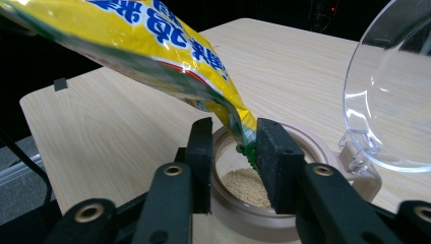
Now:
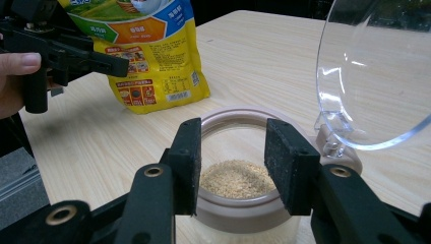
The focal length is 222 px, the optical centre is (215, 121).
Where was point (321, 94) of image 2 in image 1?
[348, 113]
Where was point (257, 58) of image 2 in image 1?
[264, 67]
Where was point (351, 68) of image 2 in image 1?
[377, 92]
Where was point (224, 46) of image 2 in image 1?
[230, 53]
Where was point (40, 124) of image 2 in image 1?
[43, 119]
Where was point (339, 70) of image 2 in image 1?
[365, 93]
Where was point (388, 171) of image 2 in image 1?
[392, 186]
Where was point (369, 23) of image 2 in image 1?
[398, 52]
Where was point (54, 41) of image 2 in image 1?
hidden
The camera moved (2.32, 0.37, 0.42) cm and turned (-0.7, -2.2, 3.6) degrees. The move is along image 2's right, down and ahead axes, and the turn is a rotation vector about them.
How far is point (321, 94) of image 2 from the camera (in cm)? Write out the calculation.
In image 1: (348, 113)
Lens distortion: small
Corrected for the turn = (348, 113) rotated by (0.7, 2.2, -3.6) degrees = (359, 101)
Shift in x = 359 - 321 = 38 px
Pixels from centre = 359 - 215 = 144 px
Depth = (focal length · move right - pixels from centre · move ahead) / shift = (222 · 2.32 - 144 · 0.42) / 38 = (515.04 - 60.48) / 38 = 454.56 / 38 = 12.0 cm
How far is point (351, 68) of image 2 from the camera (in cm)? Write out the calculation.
In image 1: (377, 92)
Lens distortion: small
Corrected for the turn = (377, 92) rotated by (0.7, 2.2, -3.6) degrees = (388, 78)
Shift in x = 388 - 351 = 37 px
Pixels from centre = 388 - 215 = 173 px
Depth = (focal length · move right - pixels from centre · move ahead) / shift = (222 · 2.32 - 173 · 0.42) / 37 = (515.04 - 72.66) / 37 = 442.38 / 37 = 12.0 cm
